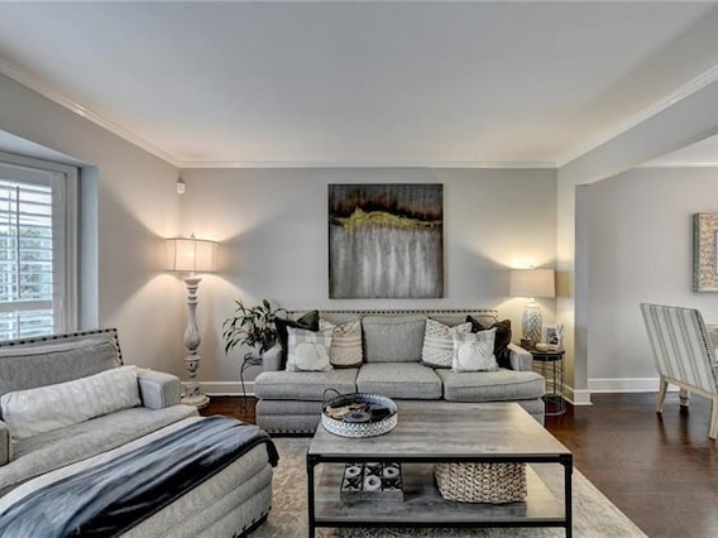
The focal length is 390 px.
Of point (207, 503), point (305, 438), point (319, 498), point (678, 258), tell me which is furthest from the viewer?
point (678, 258)

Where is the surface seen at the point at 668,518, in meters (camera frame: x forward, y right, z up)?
(2.17, 1.68, -1.36)

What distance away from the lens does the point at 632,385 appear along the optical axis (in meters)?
4.36

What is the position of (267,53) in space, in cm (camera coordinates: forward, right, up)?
(210, -49, 115)

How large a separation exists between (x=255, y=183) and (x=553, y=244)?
328 cm

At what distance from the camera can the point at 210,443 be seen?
6.40ft

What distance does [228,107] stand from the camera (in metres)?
2.82

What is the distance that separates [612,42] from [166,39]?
2.25 m

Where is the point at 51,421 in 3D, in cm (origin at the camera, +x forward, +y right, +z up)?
(207, -163, -81)

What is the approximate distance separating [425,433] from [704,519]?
62.8 inches

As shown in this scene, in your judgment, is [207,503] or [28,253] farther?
[28,253]

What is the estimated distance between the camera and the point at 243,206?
13.9 feet

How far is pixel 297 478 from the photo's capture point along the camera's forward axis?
257cm

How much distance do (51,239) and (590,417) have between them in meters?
4.74

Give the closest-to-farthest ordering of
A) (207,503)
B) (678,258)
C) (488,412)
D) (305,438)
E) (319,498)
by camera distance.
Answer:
(207,503), (319,498), (488,412), (305,438), (678,258)

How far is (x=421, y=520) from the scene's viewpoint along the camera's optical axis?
186 cm

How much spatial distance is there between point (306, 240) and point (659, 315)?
3.41 meters

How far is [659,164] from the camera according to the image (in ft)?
14.3

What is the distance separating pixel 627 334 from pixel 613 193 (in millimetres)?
1555

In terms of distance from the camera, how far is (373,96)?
2.63 meters

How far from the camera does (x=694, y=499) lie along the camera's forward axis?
2341 millimetres

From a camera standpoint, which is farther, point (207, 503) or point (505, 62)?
point (505, 62)

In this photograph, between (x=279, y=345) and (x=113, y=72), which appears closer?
(x=113, y=72)
